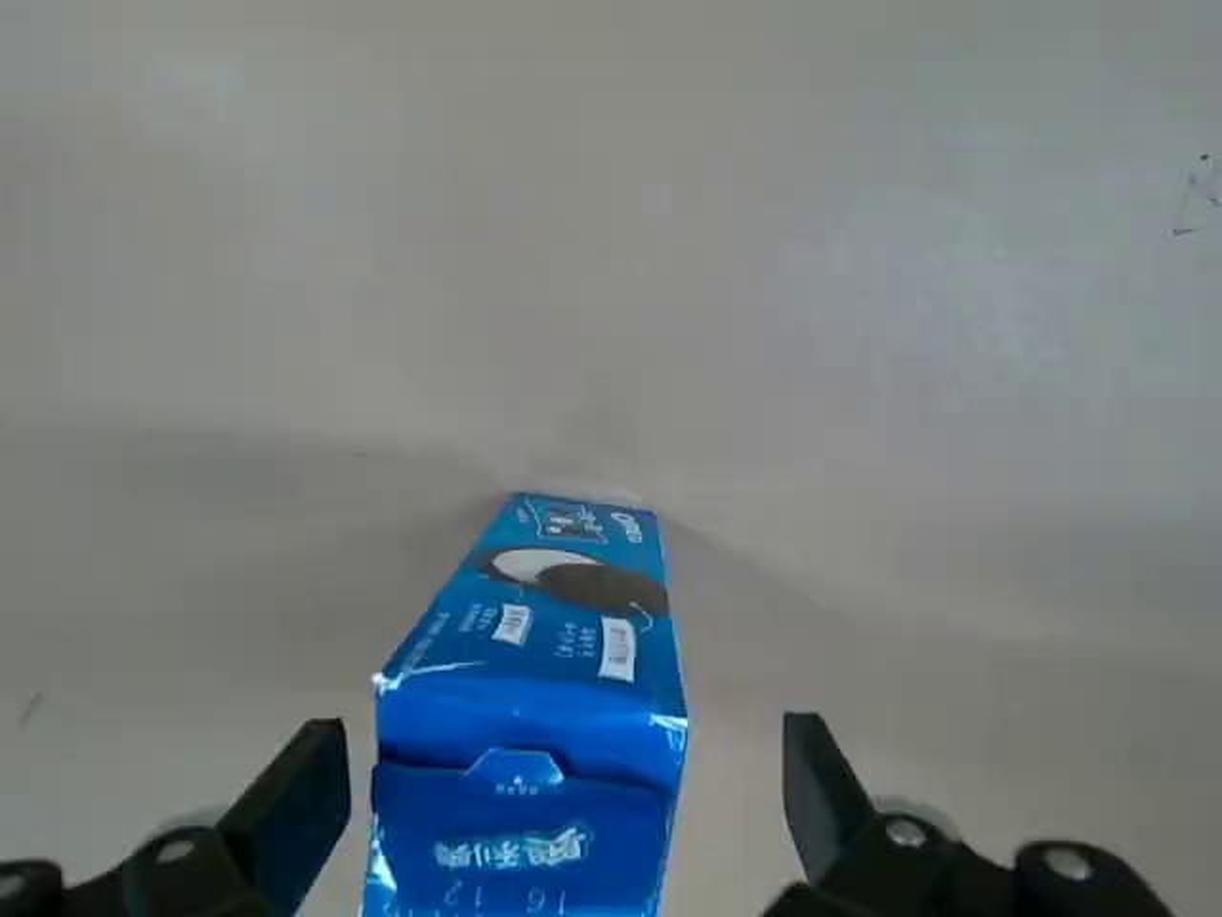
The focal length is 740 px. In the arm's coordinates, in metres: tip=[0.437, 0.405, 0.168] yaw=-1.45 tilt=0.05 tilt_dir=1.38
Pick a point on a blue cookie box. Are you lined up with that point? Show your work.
Blue cookie box: at (543, 669)
Where the gripper would land: (573, 720)
Error right in the image ≈ -0.005 m
Error up in the image ≈ 0.015 m
Image right, in the arm's axes = (cos(yaw), sin(yaw)) = (cos(-1.45), sin(-1.45)) = (0.121, -0.993)
Image up, in the arm's axes = (-sin(yaw), cos(yaw)) = (0.993, 0.121)
Move = error right × image right + error up × image up = -0.005 × (0.121, -0.993) + 0.015 × (0.993, 0.121) = (0.014, 0.007) m
New position = tip + move = (0.437, 0.405) + (0.014, 0.007) = (0.451, 0.412) m
Length of the move = √(0.014² + 0.007²) = 0.016 m
Lined up (within 0.02 m)? 0.016 < 0.02, so yes
